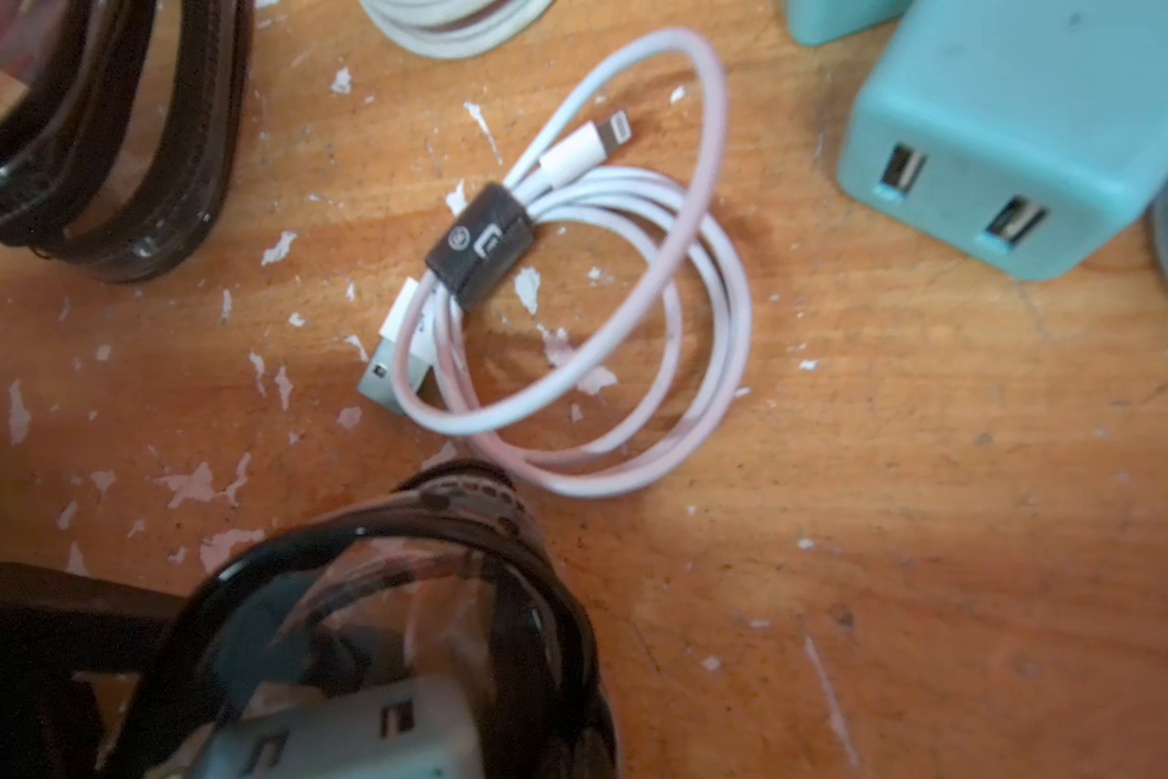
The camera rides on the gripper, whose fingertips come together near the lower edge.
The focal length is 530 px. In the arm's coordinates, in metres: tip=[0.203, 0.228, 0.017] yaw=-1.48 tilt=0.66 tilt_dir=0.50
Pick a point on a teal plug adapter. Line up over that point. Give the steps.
Teal plug adapter: at (1029, 116)
Going straight down, the gripper lands at: (590, 747)
Offset right in the picture: about 0.068 m
Offset up in the picture: about 0.090 m
Picture right, in the arm's axes = (cos(yaw), sin(yaw)) = (cos(-1.48), sin(-1.48)) = (0.091, -0.996)
Picture up, in the arm's axes = (-sin(yaw), cos(yaw)) = (0.996, 0.091)
Move = offset right * picture right + offset up * picture up = 0.068 * (0.091, -0.996) + 0.090 * (0.996, 0.091) = (0.096, -0.060) m
New position = tip + move = (0.203, 0.228) + (0.096, -0.060) = (0.299, 0.168) m
Distance to move = sqrt(0.096^2 + (-0.060)^2) = 0.113 m
Lined up to begin with (within 0.02 m)? 0.113 >= 0.02, so no
